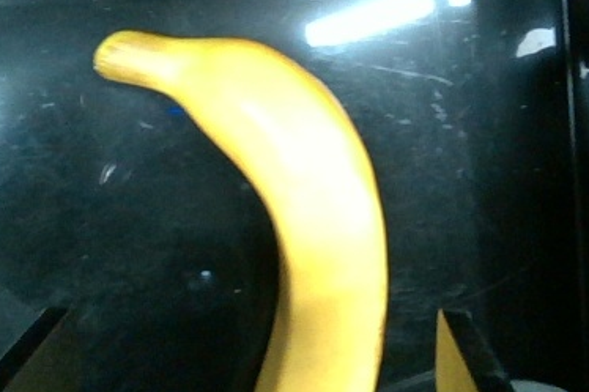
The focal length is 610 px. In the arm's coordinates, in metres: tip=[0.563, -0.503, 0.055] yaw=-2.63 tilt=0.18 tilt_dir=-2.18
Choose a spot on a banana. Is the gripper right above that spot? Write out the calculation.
Banana: at (307, 203)
Spot straight below the gripper: (242, 285)
Gap right in the picture ≈ 0.018 m
Gap up in the picture ≈ 0.034 m
Picture right, in the arm's axes = (cos(yaw), sin(yaw)) = (cos(-2.63), sin(-2.63)) = (-0.872, -0.490)
Picture up, in the arm's axes = (-sin(yaw), cos(yaw)) = (0.490, -0.872)
Move = gap right × picture right + gap up × picture up = 0.018 × (-0.872, -0.490) + 0.034 × (0.490, -0.872) = (0.001, -0.038) m
New position = tip + move = (0.563, -0.503) + (0.001, -0.038) = (0.564, -0.541) m
Distance to move = √(0.001² + (-0.038)²) = 0.038 m
Lined up (within 0.02 m)? 0.038 ≥ 0.02, so no
